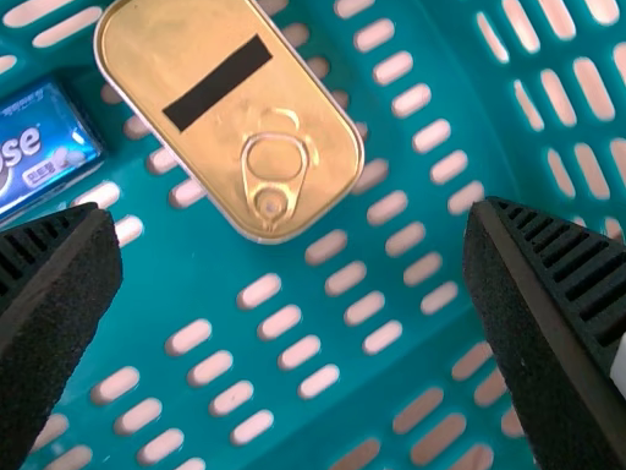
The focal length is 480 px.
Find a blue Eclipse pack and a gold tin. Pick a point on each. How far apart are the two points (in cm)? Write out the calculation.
Blue Eclipse pack: pixel (11, 159), depth ≈ 17.8 cm
Gold tin: pixel (214, 70), depth ≈ 16.6 cm
Difference in the image plane ≈ 8.5 cm
Depth difference = 17.8 - 16.6 = 1.2 cm
Straight-line distance = sqrt(difference in the image plane^2 + depth difference^2) = sqrt(8.5^2 + 1.2^2) = 8.6 cm
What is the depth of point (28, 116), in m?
0.179
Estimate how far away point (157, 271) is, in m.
0.211
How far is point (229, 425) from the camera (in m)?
0.222
